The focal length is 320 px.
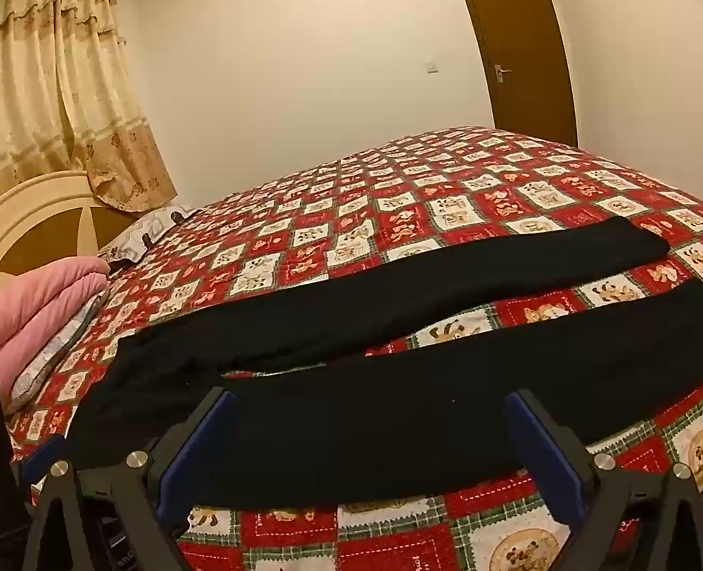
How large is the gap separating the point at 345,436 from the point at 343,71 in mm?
2420

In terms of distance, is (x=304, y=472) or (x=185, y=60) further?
(x=185, y=60)

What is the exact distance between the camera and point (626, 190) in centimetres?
43.7

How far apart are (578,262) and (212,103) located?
249.8cm

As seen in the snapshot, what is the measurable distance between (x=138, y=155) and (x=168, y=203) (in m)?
0.39

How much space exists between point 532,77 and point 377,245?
264.4cm

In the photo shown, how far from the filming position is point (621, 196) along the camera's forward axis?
42.5cm

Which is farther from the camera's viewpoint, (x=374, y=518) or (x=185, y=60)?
(x=185, y=60)

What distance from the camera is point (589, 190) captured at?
0.48 meters

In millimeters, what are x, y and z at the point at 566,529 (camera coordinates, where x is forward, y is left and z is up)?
(133, -143, -165)

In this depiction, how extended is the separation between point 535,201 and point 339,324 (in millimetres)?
428

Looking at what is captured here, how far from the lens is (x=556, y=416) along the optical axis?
0.636 feet

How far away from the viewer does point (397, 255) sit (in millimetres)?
469

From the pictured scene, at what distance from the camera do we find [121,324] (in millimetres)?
574

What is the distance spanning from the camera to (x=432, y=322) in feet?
1.04

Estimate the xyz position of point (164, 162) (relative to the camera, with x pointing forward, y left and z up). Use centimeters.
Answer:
(190.7, 134.1, 88.5)

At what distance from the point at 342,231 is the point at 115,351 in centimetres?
50.8

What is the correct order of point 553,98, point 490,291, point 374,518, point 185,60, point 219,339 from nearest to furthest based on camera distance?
point 374,518, point 490,291, point 219,339, point 185,60, point 553,98

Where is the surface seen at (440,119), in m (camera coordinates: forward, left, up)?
(2.186, -0.669, 1.288)

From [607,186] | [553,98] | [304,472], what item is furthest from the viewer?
[553,98]

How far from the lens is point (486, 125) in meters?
2.21

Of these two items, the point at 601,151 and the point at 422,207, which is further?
the point at 601,151

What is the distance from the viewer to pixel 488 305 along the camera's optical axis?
0.31 m
